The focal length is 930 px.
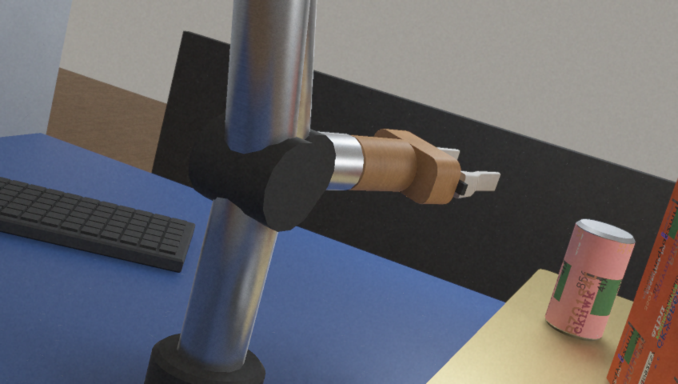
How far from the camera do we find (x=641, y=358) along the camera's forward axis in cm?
85.8

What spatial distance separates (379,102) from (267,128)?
2.983ft

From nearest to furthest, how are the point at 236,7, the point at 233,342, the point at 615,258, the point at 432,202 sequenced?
the point at 236,7, the point at 233,342, the point at 432,202, the point at 615,258

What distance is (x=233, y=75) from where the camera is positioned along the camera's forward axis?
0.585 m

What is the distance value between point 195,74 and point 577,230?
799 mm

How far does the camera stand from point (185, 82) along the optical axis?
1.599 meters

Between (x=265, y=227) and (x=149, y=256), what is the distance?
30.8cm

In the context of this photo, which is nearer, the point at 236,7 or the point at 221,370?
the point at 236,7

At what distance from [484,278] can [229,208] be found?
0.913 meters

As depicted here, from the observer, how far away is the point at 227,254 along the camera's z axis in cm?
61.5

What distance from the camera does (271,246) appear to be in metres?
0.628

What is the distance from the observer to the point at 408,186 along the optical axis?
82.1 centimetres

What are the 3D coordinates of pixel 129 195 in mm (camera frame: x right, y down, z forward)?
(-248, 4, 1103)

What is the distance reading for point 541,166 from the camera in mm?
1412

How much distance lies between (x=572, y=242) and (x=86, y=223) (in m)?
0.516

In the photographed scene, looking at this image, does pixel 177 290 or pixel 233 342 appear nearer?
pixel 233 342

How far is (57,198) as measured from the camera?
96.5 centimetres

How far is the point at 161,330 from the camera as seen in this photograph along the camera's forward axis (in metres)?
0.763

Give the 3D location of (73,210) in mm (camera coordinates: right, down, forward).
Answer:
(-268, 19, 944)

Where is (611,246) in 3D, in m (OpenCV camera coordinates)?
(0.291, 0.058, 0.997)

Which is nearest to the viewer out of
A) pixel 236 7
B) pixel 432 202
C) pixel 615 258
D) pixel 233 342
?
pixel 236 7

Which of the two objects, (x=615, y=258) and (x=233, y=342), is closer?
(x=233, y=342)

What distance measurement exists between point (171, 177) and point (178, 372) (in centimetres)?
103.7
